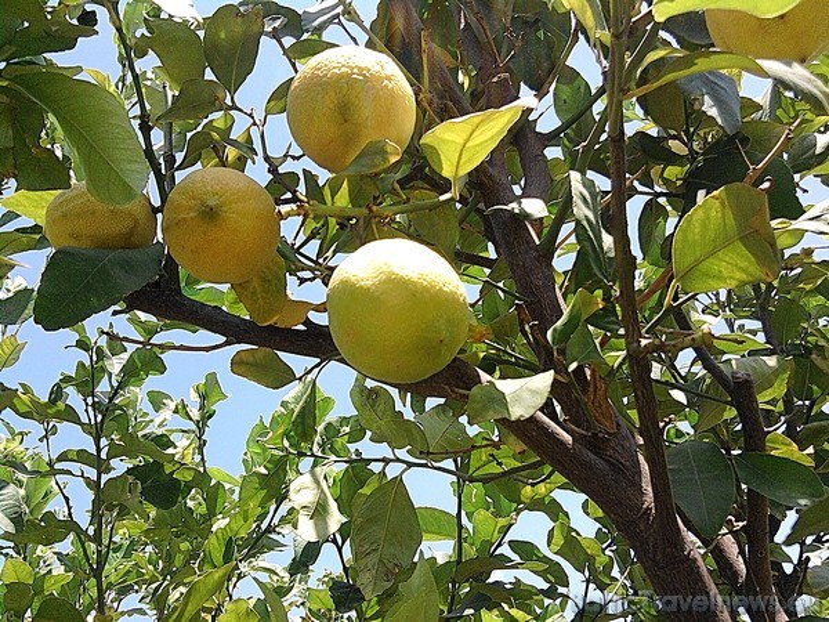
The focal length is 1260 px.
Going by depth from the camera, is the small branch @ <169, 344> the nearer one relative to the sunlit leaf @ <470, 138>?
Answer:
no
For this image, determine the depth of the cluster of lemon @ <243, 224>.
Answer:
~0.683 m
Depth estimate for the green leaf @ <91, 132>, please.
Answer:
~0.642 m
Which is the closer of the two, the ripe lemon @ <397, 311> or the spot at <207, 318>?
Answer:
the ripe lemon @ <397, 311>
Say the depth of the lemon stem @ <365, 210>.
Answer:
~0.685 m
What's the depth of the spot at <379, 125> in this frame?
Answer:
~0.695 m
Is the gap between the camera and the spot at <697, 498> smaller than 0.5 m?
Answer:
no
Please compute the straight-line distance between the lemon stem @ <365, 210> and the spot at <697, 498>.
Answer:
~0.242 m
